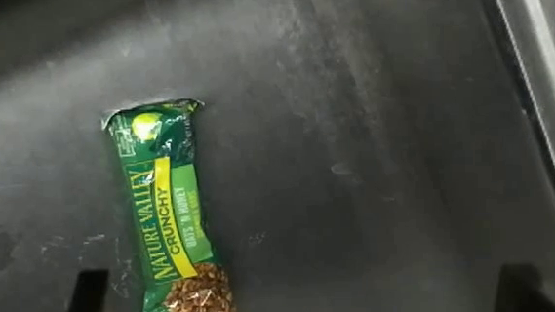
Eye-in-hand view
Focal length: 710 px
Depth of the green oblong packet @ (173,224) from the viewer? 36 cm
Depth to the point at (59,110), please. 37 cm
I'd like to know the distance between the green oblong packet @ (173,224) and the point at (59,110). 9 cm
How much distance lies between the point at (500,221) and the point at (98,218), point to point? 20 cm
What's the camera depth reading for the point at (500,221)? 36 cm
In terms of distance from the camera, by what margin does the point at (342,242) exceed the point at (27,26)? 6 cm
